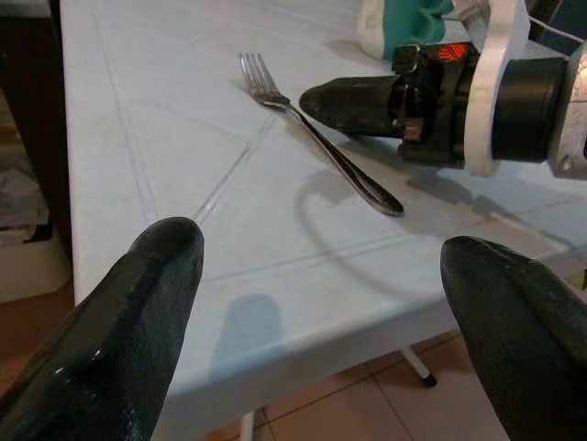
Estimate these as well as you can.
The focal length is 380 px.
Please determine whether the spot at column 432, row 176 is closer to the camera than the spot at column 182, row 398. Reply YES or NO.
NO

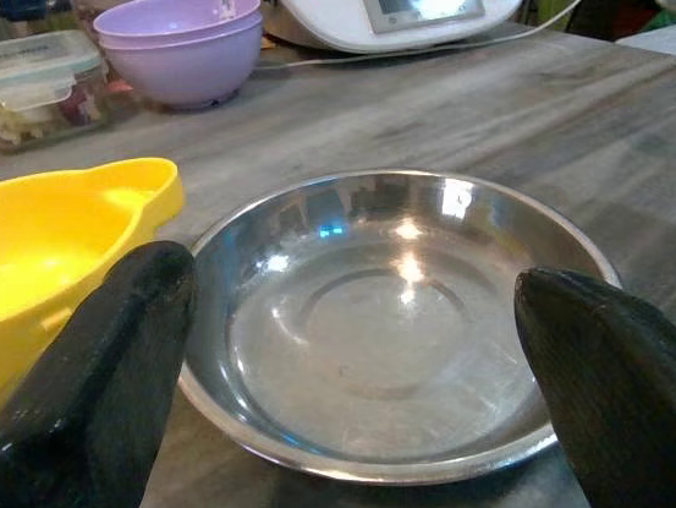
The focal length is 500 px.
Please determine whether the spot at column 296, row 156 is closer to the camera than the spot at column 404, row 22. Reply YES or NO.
YES

